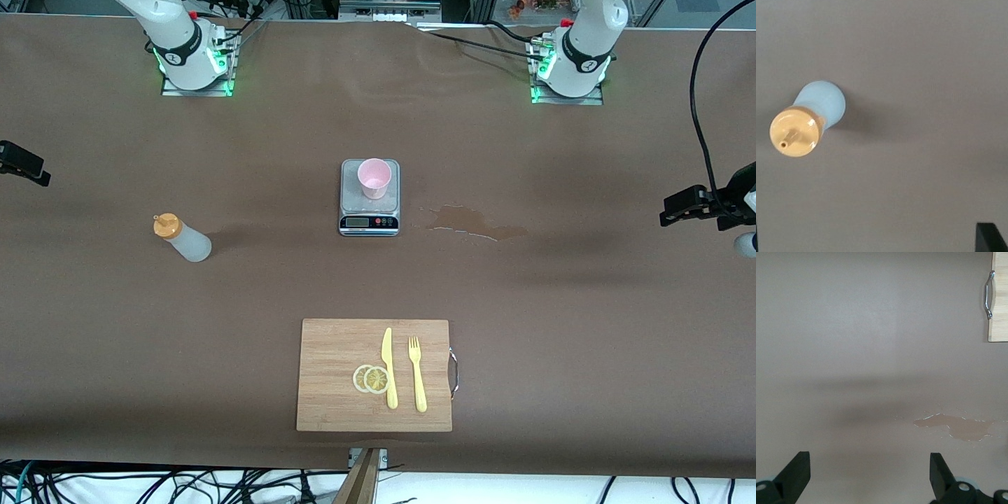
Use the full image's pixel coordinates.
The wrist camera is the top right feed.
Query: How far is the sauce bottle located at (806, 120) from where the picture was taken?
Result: 39.6 centimeters
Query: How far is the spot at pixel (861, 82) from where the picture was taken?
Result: 54.3 centimeters
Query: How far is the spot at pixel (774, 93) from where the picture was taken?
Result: 55.7 centimeters
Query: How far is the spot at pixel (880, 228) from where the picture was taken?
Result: 60.5 centimeters
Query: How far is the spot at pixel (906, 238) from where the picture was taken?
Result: 60.6 centimeters
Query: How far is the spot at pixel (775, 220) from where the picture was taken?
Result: 61.5 centimeters
